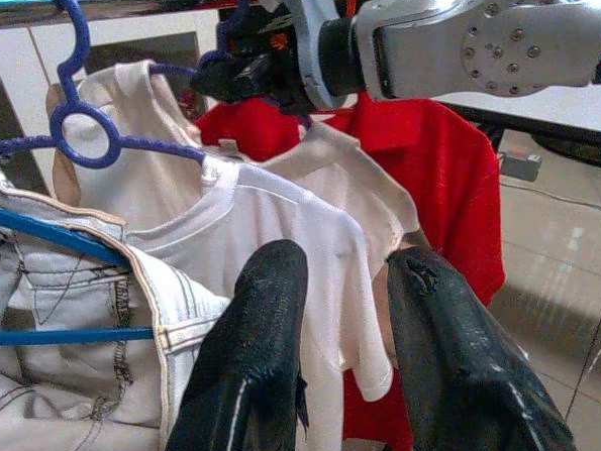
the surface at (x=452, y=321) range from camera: 0.066 metres.
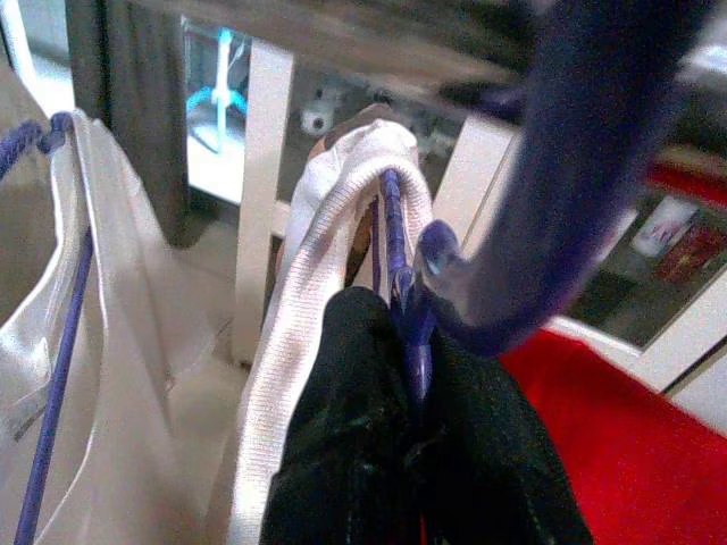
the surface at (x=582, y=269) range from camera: 0.054 metres.
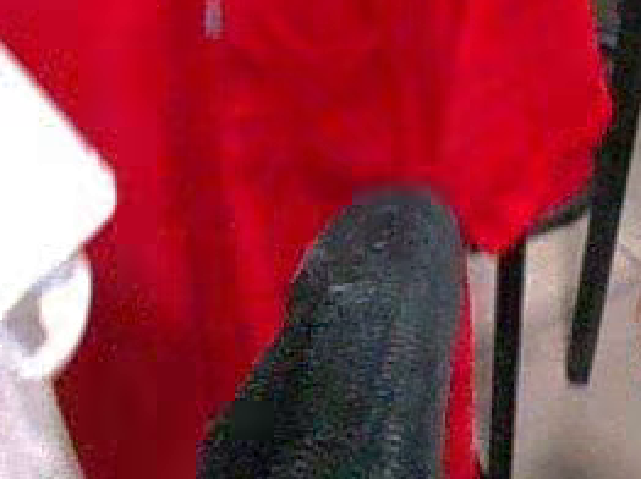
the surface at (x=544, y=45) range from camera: 0.434 metres.
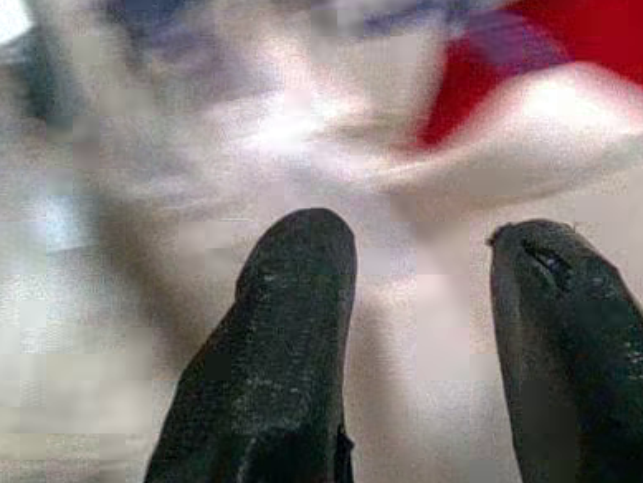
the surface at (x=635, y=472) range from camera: 0.060 metres.
